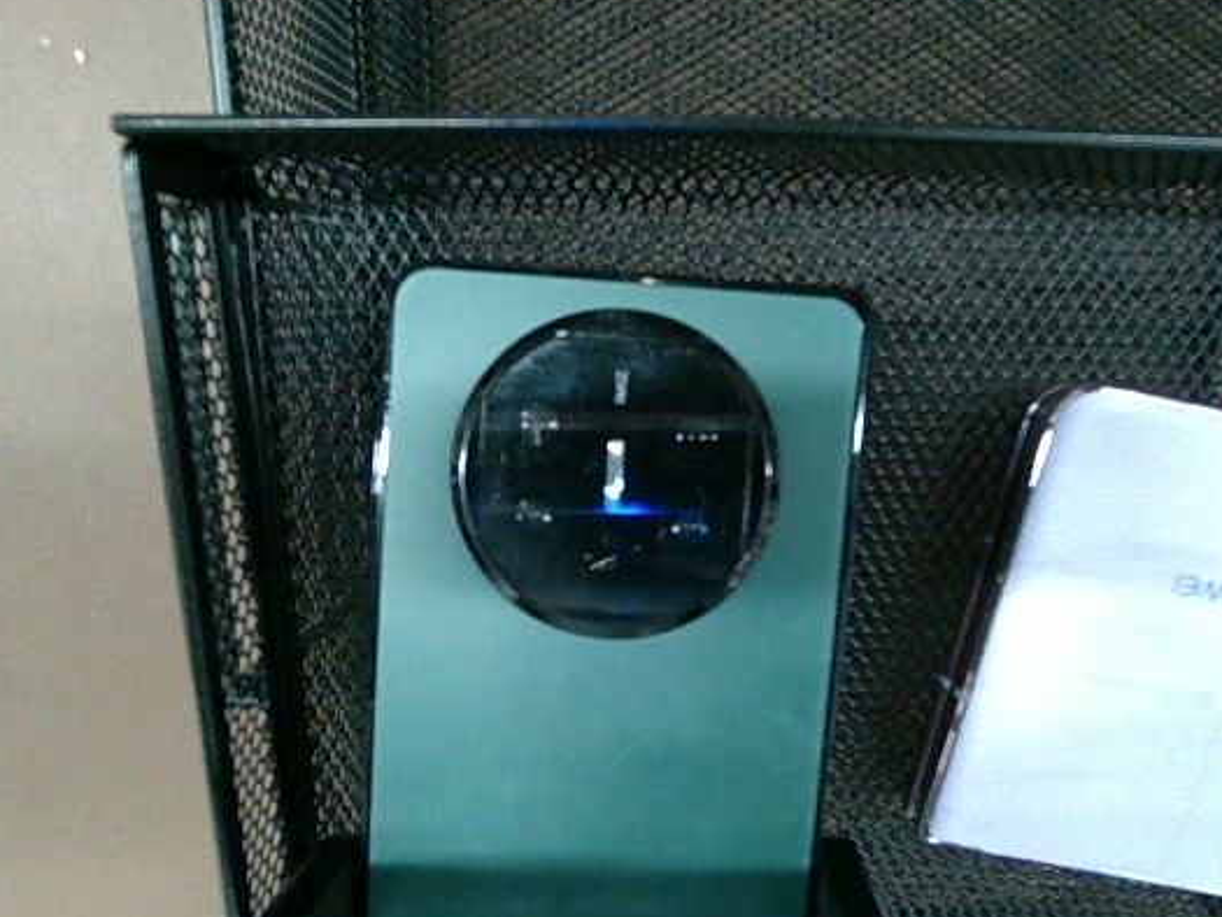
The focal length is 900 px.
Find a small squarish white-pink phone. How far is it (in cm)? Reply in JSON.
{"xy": [1171, 648], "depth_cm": 15.0}
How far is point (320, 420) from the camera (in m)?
0.160
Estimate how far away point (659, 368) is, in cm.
12.8
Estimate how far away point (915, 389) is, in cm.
27.7
